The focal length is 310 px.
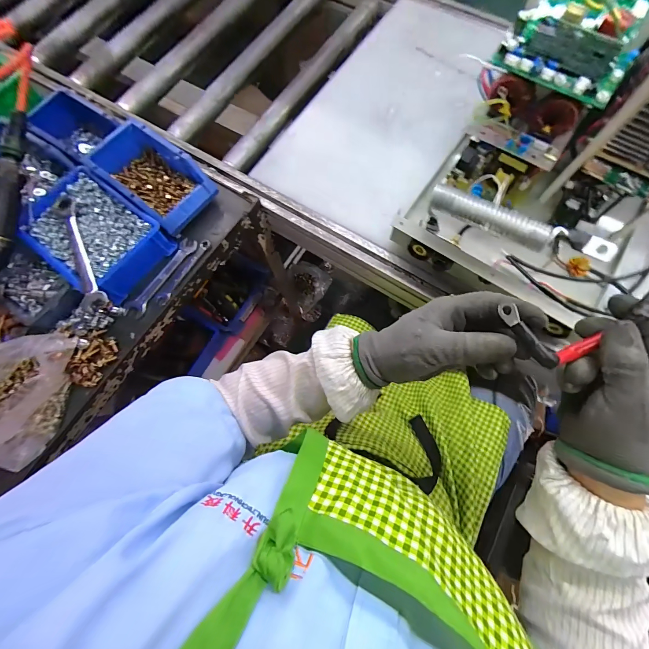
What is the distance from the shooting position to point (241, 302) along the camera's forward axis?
0.892 meters

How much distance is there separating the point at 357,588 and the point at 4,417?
48.7 centimetres

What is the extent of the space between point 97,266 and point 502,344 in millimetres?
531

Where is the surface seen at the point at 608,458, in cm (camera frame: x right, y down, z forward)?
(21.6, 10.1, 23.0)

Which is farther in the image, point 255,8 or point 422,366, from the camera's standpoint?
point 255,8

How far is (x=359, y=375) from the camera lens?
1.017 ft

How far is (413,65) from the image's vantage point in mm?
635

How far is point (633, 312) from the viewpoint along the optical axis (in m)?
0.231

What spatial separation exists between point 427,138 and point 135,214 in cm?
52.8

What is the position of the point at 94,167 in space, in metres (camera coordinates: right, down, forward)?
(-0.347, -0.239, 0.478)

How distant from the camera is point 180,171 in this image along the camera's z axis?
532mm

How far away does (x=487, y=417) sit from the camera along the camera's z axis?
541 millimetres

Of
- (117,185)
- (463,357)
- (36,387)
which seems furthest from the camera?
(117,185)

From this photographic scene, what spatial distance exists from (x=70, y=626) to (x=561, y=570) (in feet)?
1.145

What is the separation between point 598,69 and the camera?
0.294 meters

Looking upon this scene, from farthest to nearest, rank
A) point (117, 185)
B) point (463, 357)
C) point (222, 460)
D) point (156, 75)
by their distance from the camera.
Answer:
1. point (156, 75)
2. point (117, 185)
3. point (222, 460)
4. point (463, 357)

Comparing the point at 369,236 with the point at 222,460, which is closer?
the point at 222,460

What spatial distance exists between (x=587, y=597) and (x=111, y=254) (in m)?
0.665

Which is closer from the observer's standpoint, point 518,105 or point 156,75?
point 518,105

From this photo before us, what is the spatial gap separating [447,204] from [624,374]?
247 millimetres

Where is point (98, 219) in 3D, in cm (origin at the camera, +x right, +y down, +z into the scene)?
(-35.2, -16.5, 49.5)

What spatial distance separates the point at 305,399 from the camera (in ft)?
1.115

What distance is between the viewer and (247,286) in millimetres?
899
